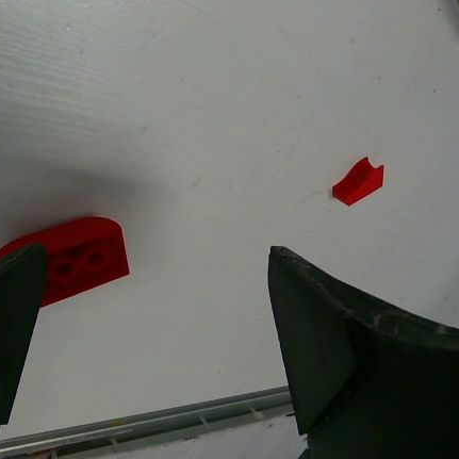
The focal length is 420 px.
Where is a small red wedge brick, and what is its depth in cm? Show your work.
Position in the image: (358, 181)
Edge pixels: (342, 201), (377, 166)
Size in the image = √((377 − 342)² + (201 − 166)²) = 49 px
Physical size ≈ 3.4 cm
Depth = focal length × physical size / size in the image = 420 × 3.4 / 49 = 29.1 cm
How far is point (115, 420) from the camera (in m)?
0.32
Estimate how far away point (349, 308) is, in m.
0.09
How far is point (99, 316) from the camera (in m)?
0.26
